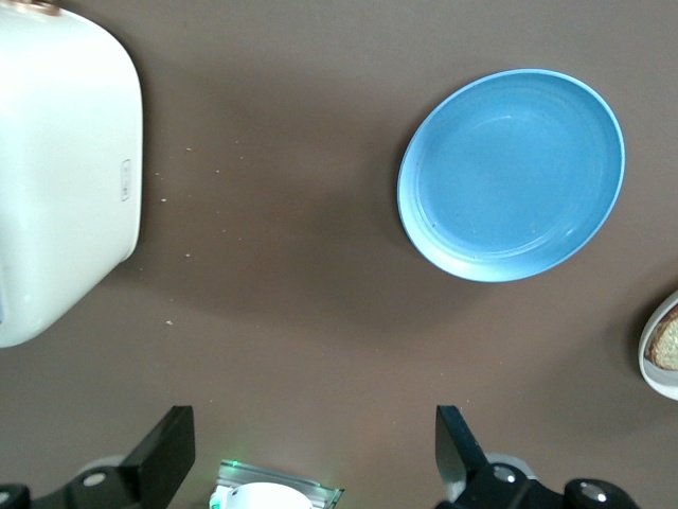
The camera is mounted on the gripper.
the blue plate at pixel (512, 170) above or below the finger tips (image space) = above
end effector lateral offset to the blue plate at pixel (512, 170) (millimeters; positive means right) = 168
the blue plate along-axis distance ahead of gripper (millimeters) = 228
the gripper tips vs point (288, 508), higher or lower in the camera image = higher
